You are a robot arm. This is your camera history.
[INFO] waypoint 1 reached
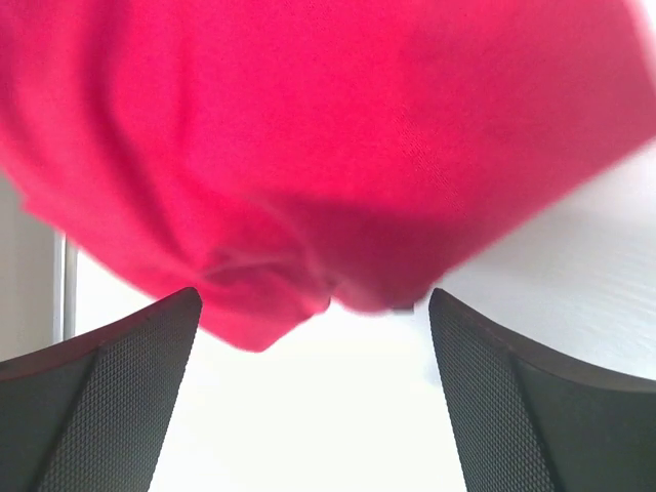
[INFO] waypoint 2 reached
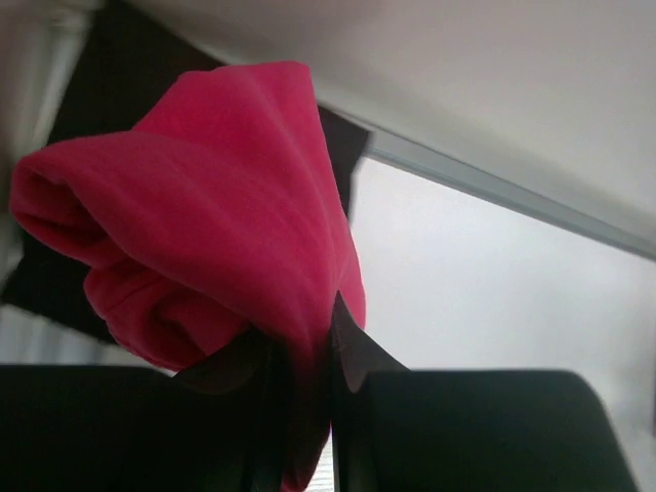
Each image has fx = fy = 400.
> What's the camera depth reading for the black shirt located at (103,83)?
roughly 10.3 in
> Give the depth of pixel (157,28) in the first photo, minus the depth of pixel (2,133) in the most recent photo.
-3.6 in
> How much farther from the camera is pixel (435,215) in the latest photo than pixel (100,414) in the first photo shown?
13.6 in
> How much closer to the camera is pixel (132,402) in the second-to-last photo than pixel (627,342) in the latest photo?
22.1 in
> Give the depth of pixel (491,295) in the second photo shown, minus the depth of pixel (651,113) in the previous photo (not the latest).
13.3 in
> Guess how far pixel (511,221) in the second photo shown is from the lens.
roughly 19.7 in
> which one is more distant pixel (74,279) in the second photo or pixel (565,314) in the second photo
pixel (565,314) in the second photo
